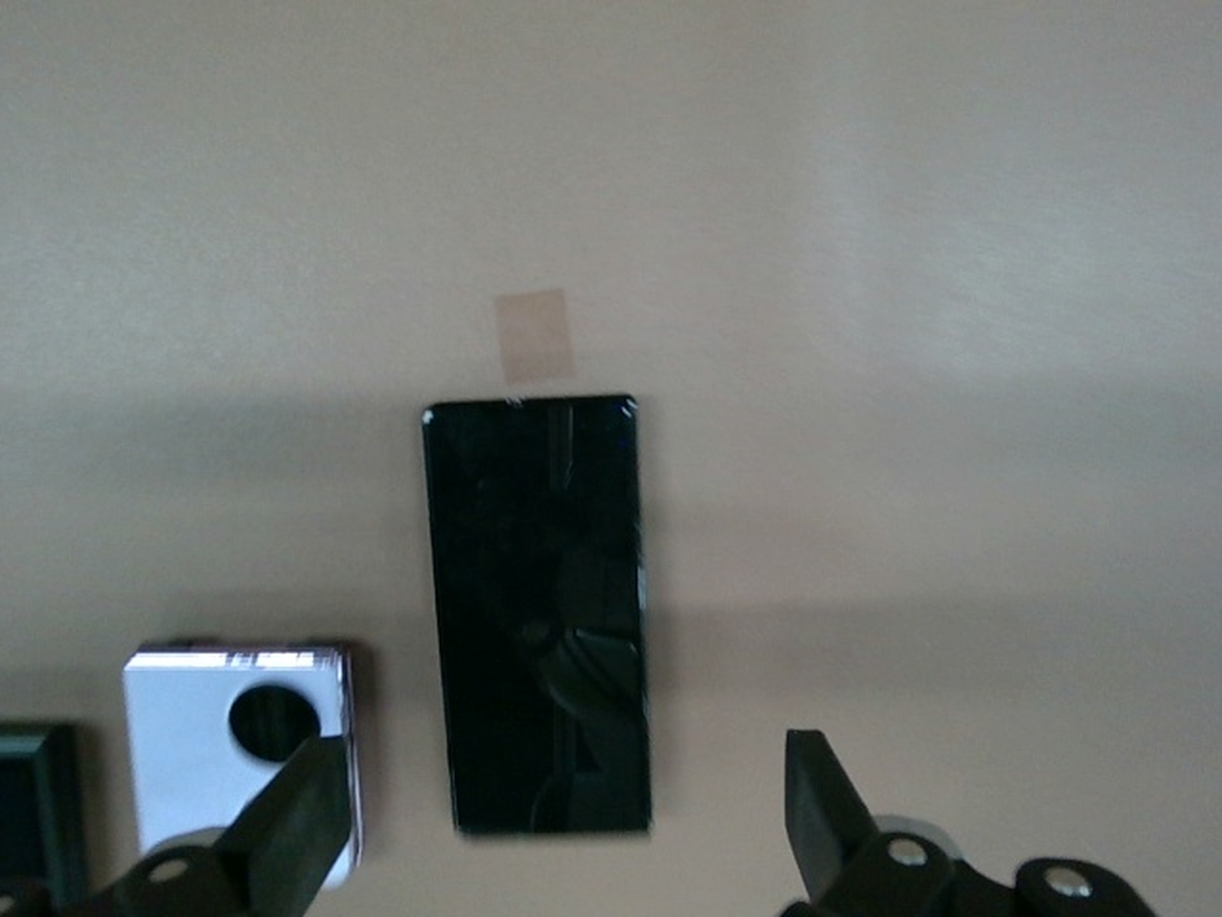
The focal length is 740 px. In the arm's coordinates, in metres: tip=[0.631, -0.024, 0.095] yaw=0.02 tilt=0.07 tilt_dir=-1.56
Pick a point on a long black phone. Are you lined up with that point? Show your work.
Long black phone: pixel (539, 614)
Spot straight below the gripper: (586, 608)
Offset right in the image ≈ -0.016 m
Offset up in the image ≈ -0.002 m
Image right, in the arm's axes = (cos(yaw), sin(yaw)) = (cos(0.02), sin(0.02)) = (1.000, 0.020)
Image up, in the arm's axes = (-sin(yaw), cos(yaw)) = (-0.020, 1.000)
Move = offset right * image right + offset up * image up = -0.016 * (1.000, 0.020) + (-0.002) * (-0.020, 1.000) = (-0.016, -0.002) m
Goal = tip + move = (0.631, -0.024) + (-0.016, -0.002) = (0.615, -0.026) m
Length of the move = sqrt((-0.016)^2 + (-0.002)^2) = 0.016 m
Lined up (within 0.02 m)? 0.016 < 0.02, so yes
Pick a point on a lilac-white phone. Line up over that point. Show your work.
Lilac-white phone: pixel (203, 736)
Spot straight below the gripper: (586, 608)
Offset right in the image ≈ -0.135 m
Offset up in the image ≈ -0.043 m
Image right, in the arm's axes = (cos(yaw), sin(yaw)) = (cos(0.02), sin(0.02)) = (1.000, 0.020)
Image up, in the arm's axes = (-sin(yaw), cos(yaw)) = (-0.020, 1.000)
Move = offset right * image right + offset up * image up = -0.135 * (1.000, 0.020) + (-0.043) * (-0.020, 1.000) = (-0.134, -0.046) m
Goal = tip + move = (0.631, -0.024) + (-0.134, -0.046) = (0.497, -0.070) m
Length of the move = sqrt((-0.134)^2 + (-0.046)^2) = 0.142 m
Already lined up (within 0.02 m)? 0.142 >= 0.02, so no
